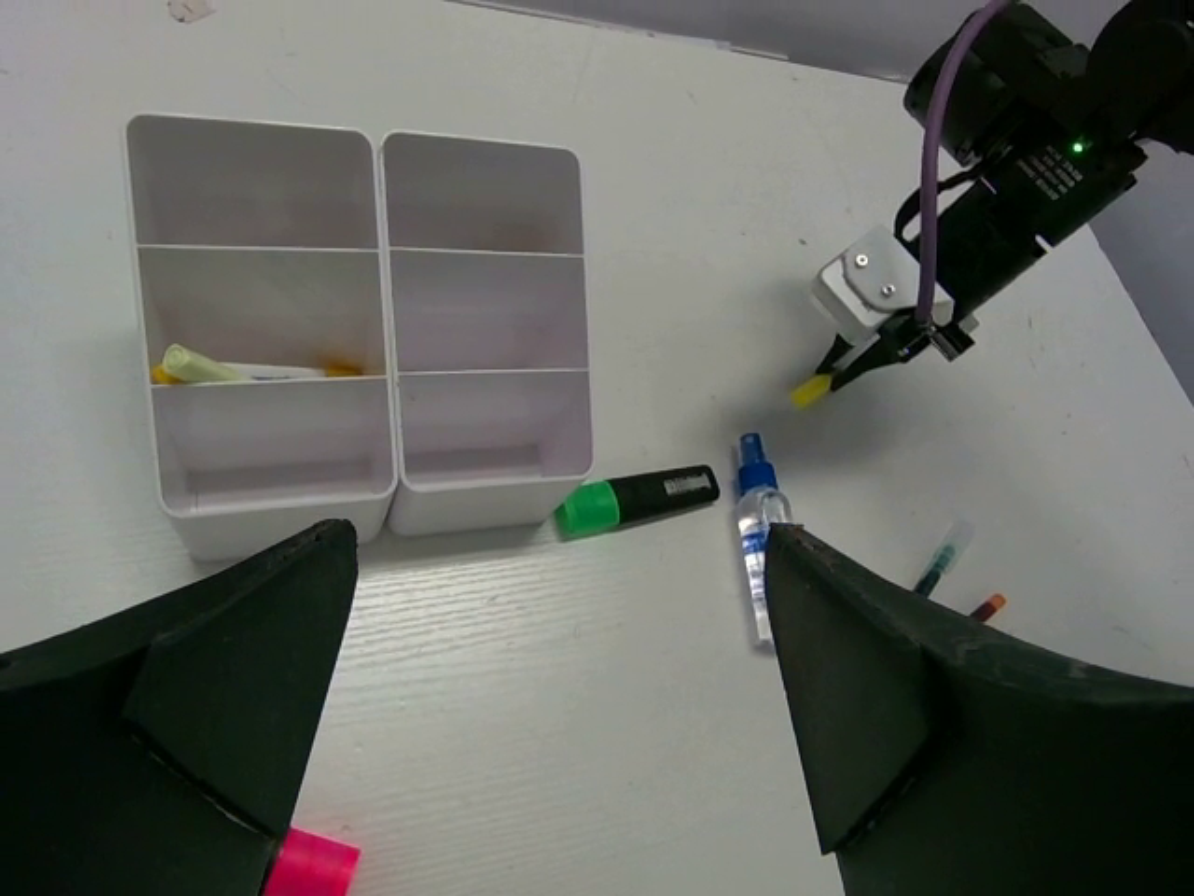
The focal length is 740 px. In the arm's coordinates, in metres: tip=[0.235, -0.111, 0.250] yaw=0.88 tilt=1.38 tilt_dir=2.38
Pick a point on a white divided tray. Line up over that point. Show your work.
White divided tray: pixel (263, 223)
Where the gripper would land: (398, 707)
Offset right in the picture ≈ -0.099 m
Offset up in the picture ≈ 0.201 m
Picture right, in the arm's axes = (cos(yaw), sin(yaw)) = (cos(0.88), sin(0.88)) = (0.637, 0.771)
Picture up, in the arm's axes = (-sin(yaw), cos(yaw)) = (-0.771, 0.637)
Move = offset right · picture right + offset up · picture up = -0.099 · (0.637, 0.771) + 0.201 · (-0.771, 0.637) = (-0.218, 0.052) m
Target = tip + move = (0.235, -0.111) + (-0.218, 0.052) = (0.017, -0.059) m
Distance to move = √((-0.218)² + 0.052²) = 0.224 m
Already lined up (within 0.02 m)? 0.224 ≥ 0.02, so no
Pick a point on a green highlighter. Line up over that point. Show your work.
Green highlighter: pixel (607, 504)
Where the gripper would land: (398, 707)
Offset right in the picture ≈ 0.099 m
Offset up in the picture ≈ 0.113 m
Picture right, in the arm's axes = (cos(yaw), sin(yaw)) = (cos(0.88), sin(0.88)) = (0.637, 0.771)
Picture up, in the arm's axes = (-sin(yaw), cos(yaw)) = (-0.771, 0.637)
Move = offset right · picture right + offset up · picture up = 0.099 · (0.637, 0.771) + 0.113 · (-0.771, 0.637) = (-0.024, 0.148) m
Target = tip + move = (0.235, -0.111) + (-0.024, 0.148) = (0.211, 0.037) m
Distance to move = √((-0.024)² + 0.148²) = 0.150 m
Already lined up (within 0.02 m)? 0.150 ≥ 0.02, so no
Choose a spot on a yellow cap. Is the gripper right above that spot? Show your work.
Yellow cap: pixel (814, 391)
Where the gripper would land: (398, 707)
Offset right in the picture ≈ 0.251 m
Offset up in the picture ≈ 0.219 m
Picture right, in the arm's axes = (cos(yaw), sin(yaw)) = (cos(0.88), sin(0.88)) = (0.637, 0.771)
Picture up, in the arm's axes = (-sin(yaw), cos(yaw)) = (-0.771, 0.637)
Move = offset right · picture right + offset up · picture up = 0.251 · (0.637, 0.771) + 0.219 · (-0.771, 0.637) = (-0.009, 0.333) m
Target = tip + move = (0.235, -0.111) + (-0.009, 0.333) = (0.226, 0.222) m
Distance to move = √((-0.009)² + 0.333²) = 0.333 m
Lined up (within 0.02 m)? 0.333 ≥ 0.02, so no
